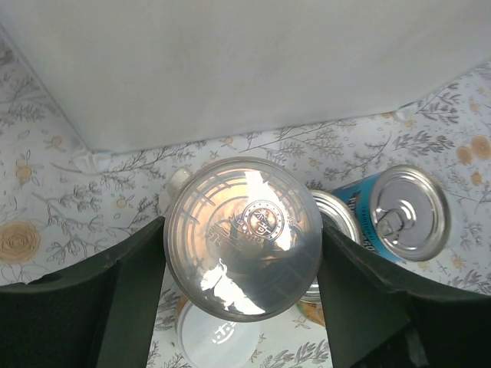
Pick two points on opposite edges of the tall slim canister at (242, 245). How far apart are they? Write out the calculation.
True span ≈ 6.5 cm
Edge pixels: (242, 157), (242, 321)
Apparent span = 321 - 157 = 164 px
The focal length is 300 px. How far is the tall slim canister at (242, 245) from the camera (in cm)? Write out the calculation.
Depth = focal length * true span / apparent span = 300 * 6.5 / 164 = 11.9 cm
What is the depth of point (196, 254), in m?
0.11
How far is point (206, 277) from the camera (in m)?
0.11
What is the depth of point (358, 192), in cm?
26.9
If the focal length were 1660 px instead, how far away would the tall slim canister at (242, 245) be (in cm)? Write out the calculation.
Depth = focal length * true span / apparent span = 1660 * 6.5 / 164 = 65.8 cm
